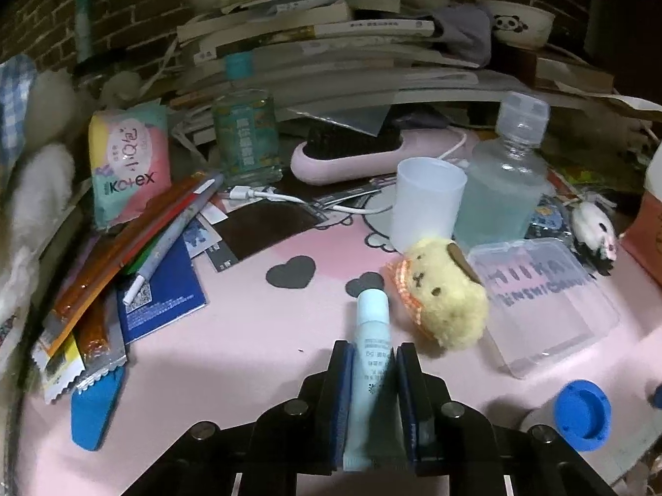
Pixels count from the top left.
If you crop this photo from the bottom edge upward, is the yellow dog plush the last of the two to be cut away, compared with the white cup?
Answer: no
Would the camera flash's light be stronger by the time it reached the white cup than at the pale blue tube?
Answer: no
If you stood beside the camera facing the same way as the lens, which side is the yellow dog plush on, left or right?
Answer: right
